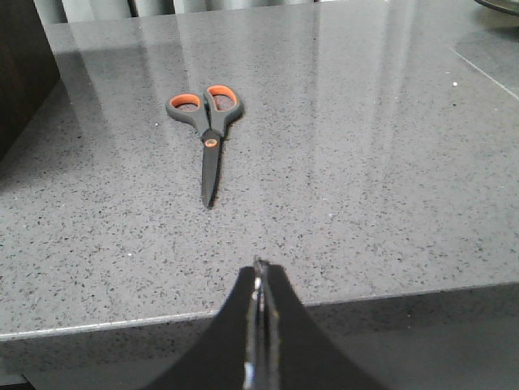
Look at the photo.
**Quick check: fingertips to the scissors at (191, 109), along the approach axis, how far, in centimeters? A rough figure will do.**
Counting only the direction the gripper points, the scissors at (191, 109) is ahead of the jaw tips by 34 cm.

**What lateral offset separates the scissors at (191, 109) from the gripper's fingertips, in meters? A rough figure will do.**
Measured left/right from the fingertips, the scissors at (191, 109) sits 0.07 m left.

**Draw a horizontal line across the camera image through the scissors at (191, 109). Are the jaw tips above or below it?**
In the camera image, the jaw tips are below the scissors at (191, 109).

